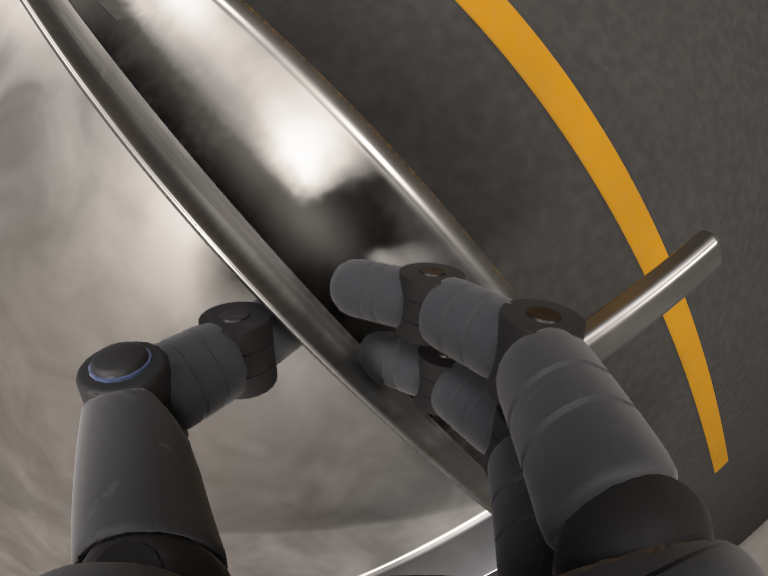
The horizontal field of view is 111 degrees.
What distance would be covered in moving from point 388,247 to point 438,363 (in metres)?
0.067

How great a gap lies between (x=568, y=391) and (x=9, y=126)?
23.0 cm

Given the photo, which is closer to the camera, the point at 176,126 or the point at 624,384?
the point at 176,126

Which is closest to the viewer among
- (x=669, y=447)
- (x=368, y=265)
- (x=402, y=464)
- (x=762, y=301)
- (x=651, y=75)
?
(x=368, y=265)

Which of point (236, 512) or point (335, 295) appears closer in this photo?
point (335, 295)

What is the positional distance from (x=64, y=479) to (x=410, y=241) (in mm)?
267

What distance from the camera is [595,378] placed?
65 mm

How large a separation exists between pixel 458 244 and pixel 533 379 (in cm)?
11.4

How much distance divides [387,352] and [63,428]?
19.7 centimetres

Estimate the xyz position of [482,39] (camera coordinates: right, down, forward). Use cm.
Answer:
(25.5, -64.3, 86.3)

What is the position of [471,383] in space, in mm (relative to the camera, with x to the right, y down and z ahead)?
(28, 30, 120)

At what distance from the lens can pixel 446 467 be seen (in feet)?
0.489

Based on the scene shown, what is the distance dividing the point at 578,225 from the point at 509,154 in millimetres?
305

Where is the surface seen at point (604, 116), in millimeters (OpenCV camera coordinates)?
(635, -494, 943)

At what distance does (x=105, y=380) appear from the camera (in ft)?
0.250

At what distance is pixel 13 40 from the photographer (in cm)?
9.8

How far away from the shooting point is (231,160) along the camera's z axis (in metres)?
0.160

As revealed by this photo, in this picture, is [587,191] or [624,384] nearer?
[587,191]

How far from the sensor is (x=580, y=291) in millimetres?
1140

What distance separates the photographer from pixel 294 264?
0.588ft

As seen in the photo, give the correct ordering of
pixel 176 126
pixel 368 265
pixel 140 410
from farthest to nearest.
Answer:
pixel 176 126, pixel 368 265, pixel 140 410

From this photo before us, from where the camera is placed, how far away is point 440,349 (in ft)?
0.375

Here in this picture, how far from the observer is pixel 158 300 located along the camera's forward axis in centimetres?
15.1
